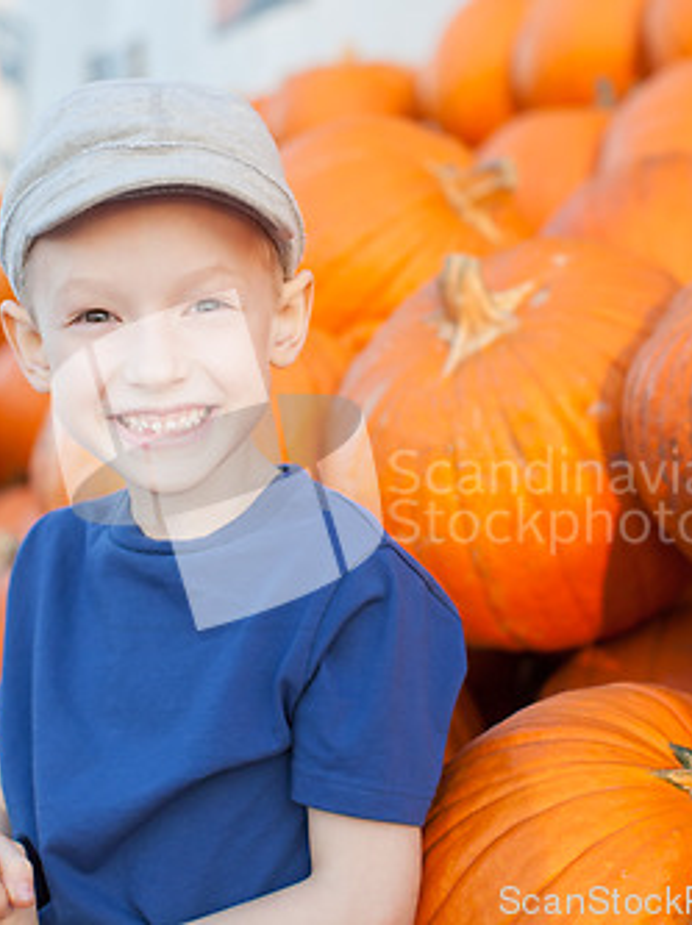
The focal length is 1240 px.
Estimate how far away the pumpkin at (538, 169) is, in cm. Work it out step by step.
Opposite edges: (610, 110), (515, 211)
Real size ≈ 30.0 cm
Size in pixels = √((610 - 515)² + (211 - 110)²) = 139 px
Distance from the camera = focal length × real size / size in pixels = 1240 × 30.0 / 139 = 267.6 cm
